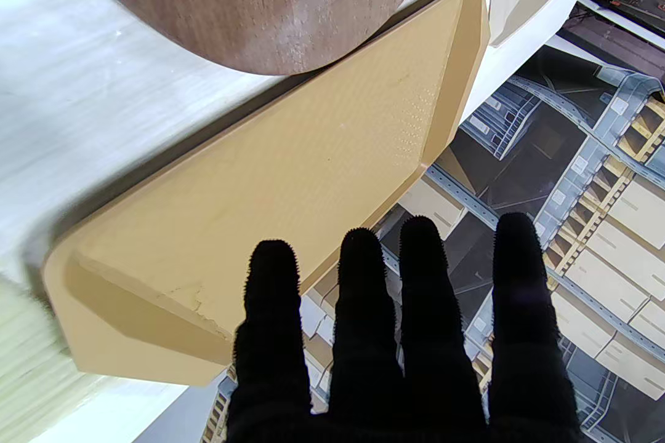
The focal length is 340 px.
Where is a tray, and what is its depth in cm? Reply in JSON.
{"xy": [255, 202], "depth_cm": 23.9}
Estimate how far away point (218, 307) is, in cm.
27.9
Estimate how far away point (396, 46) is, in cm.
25.4
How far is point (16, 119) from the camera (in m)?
0.109
